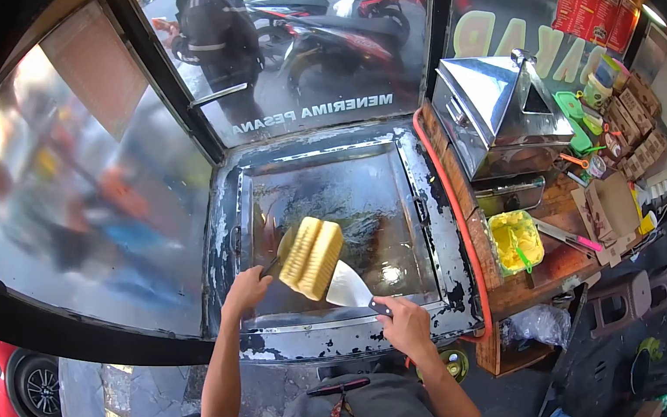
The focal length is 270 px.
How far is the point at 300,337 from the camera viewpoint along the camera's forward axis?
590 mm

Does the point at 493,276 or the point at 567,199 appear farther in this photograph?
the point at 567,199

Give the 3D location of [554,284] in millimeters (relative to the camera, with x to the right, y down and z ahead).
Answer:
(634, 220, 549)

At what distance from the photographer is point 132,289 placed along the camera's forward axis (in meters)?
0.922

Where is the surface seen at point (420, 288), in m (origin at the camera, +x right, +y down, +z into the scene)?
(0.215, 0.198, 0.619)

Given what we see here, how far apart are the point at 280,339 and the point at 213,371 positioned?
0.814 feet

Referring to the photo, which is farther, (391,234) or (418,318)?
(391,234)

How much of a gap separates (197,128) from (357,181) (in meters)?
0.516

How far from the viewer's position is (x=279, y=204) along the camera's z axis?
789 millimetres

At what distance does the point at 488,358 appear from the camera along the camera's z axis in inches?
24.24

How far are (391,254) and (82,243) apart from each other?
1.370 m

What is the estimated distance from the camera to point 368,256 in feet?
2.255

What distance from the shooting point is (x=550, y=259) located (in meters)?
0.569

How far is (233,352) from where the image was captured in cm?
39.9

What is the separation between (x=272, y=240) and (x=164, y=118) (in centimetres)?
92.9

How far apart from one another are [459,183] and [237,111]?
91.8cm

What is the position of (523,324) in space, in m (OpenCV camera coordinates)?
(0.597, 0.365, 0.625)

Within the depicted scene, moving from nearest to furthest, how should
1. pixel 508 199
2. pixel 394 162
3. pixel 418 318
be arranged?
pixel 418 318 < pixel 508 199 < pixel 394 162

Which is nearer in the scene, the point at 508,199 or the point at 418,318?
the point at 418,318

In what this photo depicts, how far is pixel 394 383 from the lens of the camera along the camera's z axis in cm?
42.4

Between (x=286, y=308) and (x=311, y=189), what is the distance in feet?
1.160

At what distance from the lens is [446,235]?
67.0cm

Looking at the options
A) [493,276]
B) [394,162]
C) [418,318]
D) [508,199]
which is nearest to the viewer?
[418,318]
